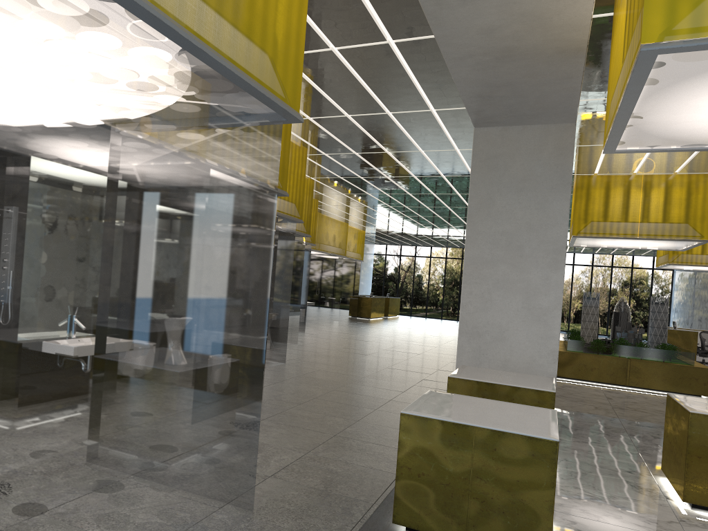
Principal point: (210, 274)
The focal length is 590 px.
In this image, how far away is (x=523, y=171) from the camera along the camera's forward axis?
1047 cm

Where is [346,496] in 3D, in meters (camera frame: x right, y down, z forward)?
(1.47, 2.41, 6.40)

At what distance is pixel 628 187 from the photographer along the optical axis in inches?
638

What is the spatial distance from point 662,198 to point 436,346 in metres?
10.5

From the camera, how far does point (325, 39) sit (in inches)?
350

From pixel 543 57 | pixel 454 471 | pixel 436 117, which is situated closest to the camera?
pixel 454 471

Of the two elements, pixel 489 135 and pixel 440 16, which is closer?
pixel 440 16

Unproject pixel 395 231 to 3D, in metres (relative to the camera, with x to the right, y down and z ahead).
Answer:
(11.84, -2.77, 37.84)

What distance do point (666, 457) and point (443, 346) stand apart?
17.4 metres

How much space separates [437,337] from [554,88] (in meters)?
22.6

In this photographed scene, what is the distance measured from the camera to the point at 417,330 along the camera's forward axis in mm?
33335

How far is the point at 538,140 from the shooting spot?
1038 cm

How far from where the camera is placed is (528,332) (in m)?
10.3

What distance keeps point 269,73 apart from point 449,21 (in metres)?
2.89

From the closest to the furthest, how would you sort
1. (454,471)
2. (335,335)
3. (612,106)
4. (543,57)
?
(454,471) → (612,106) → (543,57) → (335,335)

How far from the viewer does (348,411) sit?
1072 cm

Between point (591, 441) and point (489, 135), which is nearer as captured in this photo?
point (591, 441)

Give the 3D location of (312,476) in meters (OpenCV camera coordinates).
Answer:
(1.19, 2.39, 6.99)

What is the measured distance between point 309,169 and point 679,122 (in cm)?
1358

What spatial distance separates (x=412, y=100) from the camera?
11.3 metres

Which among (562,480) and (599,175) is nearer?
(562,480)

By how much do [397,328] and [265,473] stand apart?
91.6 ft

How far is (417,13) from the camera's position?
304 inches
